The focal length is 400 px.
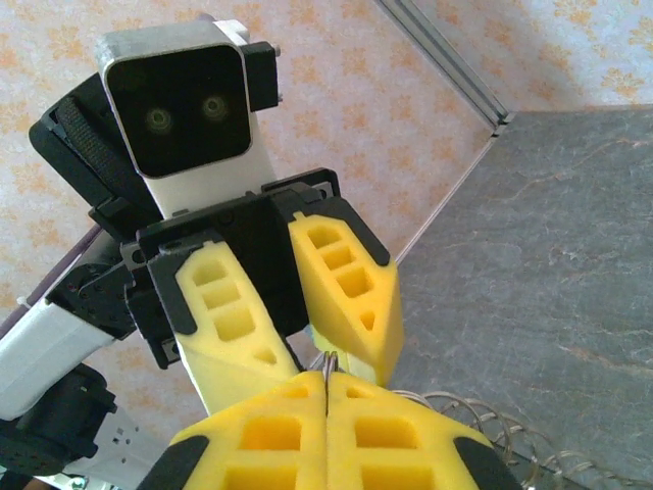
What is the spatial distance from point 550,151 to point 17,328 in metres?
0.68

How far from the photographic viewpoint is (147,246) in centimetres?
14.6

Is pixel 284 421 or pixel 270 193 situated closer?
pixel 284 421

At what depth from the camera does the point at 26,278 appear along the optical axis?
69.2cm

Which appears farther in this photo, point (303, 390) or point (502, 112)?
point (502, 112)

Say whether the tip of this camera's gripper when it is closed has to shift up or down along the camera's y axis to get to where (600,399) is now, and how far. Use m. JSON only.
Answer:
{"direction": "down", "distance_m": 0.110}

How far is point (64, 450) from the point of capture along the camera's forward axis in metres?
0.38

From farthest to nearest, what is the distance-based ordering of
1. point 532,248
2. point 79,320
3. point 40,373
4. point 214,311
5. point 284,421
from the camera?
point 532,248 > point 40,373 > point 79,320 > point 214,311 > point 284,421

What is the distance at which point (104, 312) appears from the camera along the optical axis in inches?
10.17

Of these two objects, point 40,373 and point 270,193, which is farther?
point 40,373

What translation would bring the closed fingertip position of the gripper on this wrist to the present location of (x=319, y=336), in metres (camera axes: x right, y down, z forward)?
(-0.005, 0.002, 0.061)

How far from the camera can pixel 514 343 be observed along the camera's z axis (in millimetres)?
466

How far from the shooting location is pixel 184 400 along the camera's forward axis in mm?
834

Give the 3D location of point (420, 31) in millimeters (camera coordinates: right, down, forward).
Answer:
(162, -378, 712)

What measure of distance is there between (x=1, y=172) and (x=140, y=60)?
705 mm

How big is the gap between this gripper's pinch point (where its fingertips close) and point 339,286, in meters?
0.04

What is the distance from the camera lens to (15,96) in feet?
2.01

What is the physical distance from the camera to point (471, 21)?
62.6 cm

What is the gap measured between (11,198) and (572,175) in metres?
0.86

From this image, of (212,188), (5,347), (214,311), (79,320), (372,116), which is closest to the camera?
(214,311)

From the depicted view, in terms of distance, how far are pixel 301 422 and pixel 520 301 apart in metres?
0.49

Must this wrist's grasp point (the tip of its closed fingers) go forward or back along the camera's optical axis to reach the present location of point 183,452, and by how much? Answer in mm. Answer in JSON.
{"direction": "back", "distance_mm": 34}

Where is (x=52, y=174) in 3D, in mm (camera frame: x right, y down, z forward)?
(-462, -112, 656)

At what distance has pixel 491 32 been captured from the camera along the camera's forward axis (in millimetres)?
615

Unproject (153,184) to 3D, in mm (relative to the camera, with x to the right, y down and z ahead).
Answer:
(-68, -22, 153)

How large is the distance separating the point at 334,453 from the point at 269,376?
1.83 inches

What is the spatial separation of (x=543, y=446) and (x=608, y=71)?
1.545 ft
